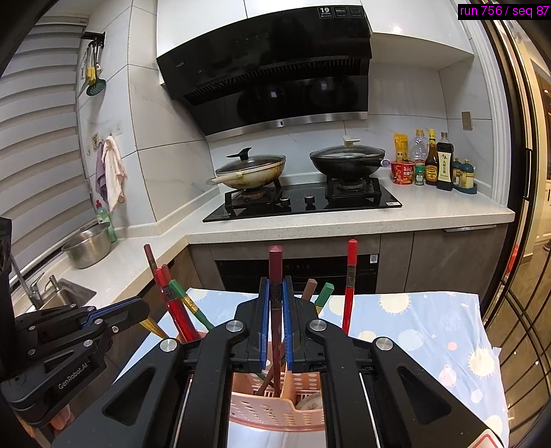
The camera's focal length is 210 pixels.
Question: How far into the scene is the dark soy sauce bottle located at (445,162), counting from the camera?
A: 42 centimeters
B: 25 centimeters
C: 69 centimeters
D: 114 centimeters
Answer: C

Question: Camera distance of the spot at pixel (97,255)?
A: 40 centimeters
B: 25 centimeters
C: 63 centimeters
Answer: C

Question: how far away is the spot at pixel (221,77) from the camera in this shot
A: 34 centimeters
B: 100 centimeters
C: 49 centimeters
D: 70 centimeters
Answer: D

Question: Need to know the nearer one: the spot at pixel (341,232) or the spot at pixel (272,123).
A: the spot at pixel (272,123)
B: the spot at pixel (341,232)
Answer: B

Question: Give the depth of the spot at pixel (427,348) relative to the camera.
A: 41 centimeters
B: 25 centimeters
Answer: B

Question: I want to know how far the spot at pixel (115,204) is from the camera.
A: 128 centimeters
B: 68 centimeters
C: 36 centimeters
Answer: B

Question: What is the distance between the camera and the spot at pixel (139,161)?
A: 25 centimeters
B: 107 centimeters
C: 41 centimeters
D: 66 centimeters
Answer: D

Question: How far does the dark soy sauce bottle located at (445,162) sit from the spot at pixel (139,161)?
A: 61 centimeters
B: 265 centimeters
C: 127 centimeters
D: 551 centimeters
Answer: C

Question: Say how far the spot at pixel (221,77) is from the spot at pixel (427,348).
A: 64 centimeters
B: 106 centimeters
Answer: B

